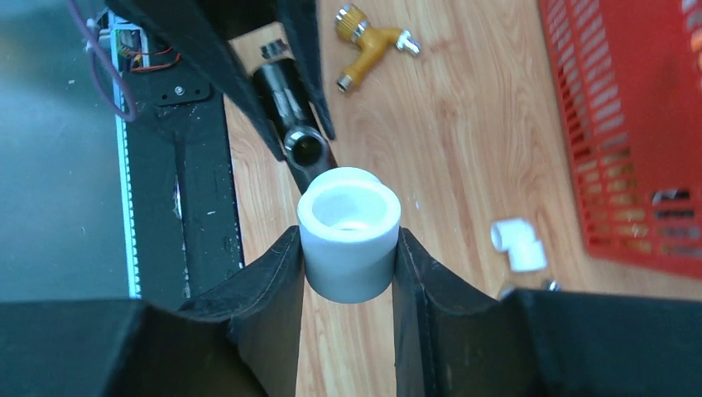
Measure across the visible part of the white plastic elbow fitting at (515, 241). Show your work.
Physical size ≈ 6.2 cm
Edge pixels: (503, 220), (533, 270)
Size in pixels = √((533 - 503)² + (270 - 220)²) = 58 px
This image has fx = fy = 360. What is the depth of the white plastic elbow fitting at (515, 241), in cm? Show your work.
Distance from the camera = focal length × physical size / size in pixels = 360 × 6.2 / 58 = 38.5 cm
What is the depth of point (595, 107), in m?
0.370
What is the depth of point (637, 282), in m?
0.419
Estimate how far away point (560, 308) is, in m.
0.034
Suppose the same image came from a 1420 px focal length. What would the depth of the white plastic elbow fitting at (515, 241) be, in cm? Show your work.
Distance from the camera = focal length × physical size / size in pixels = 1420 × 6.2 / 58 = 151.8 cm
